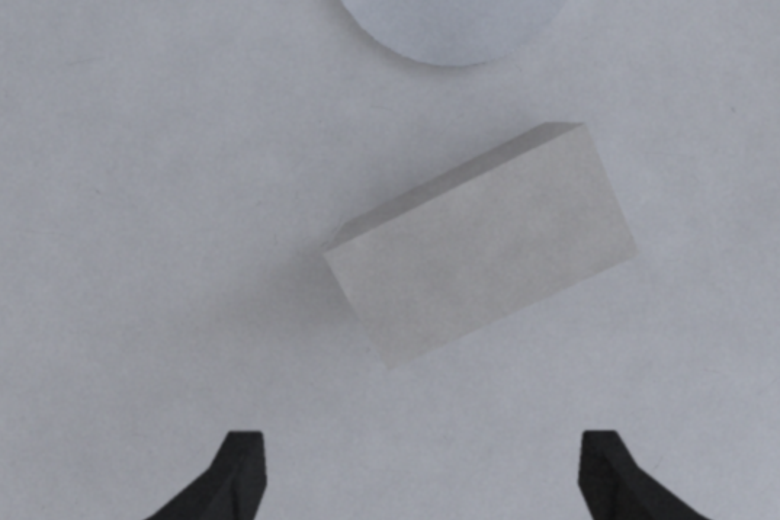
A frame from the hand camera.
### Follow the gripper's pointing line: does it get within 1.7 centimeters of the block at pixel [481, 241]? (Y/N)
N.

### How much more forward travel do the fingers need to be level with the block at pixel [481, 241] (cm)?
That'd be 7.9 centimeters.

### Camera distance of the surface at [212, 310] (cm)?
It's 27.8 centimeters away.

### The gripper needs to line up with the surface at [212, 310]; what side-to-side move does that take (cm)?
9.2 centimeters to the left, more or less.

